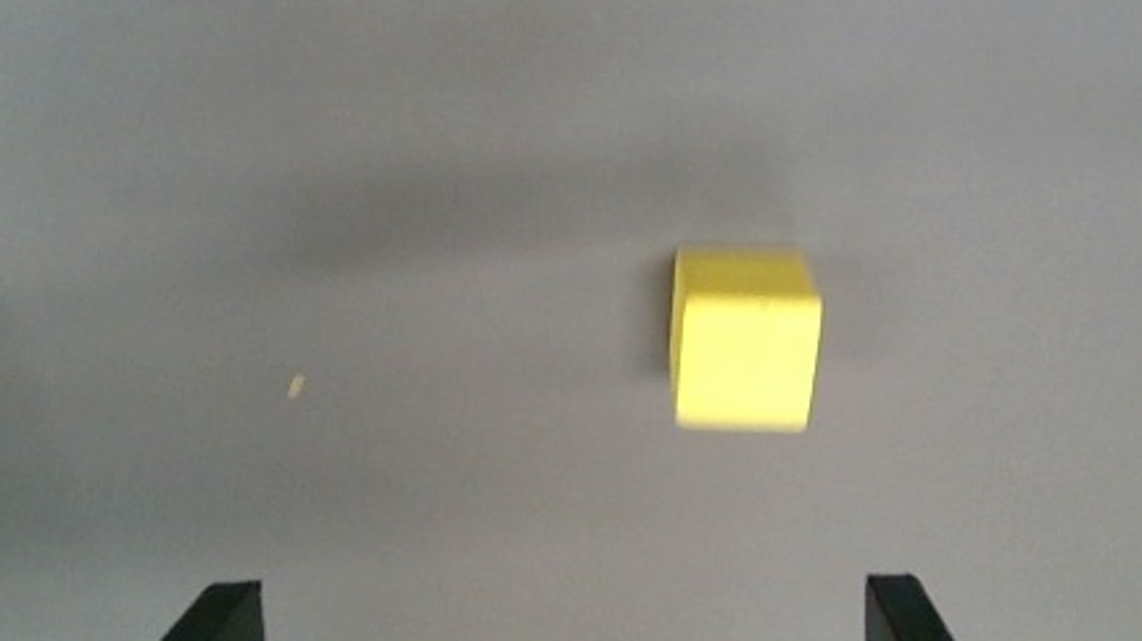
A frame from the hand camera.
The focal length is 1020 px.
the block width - 5.4 cm
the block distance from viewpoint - 36.8 cm
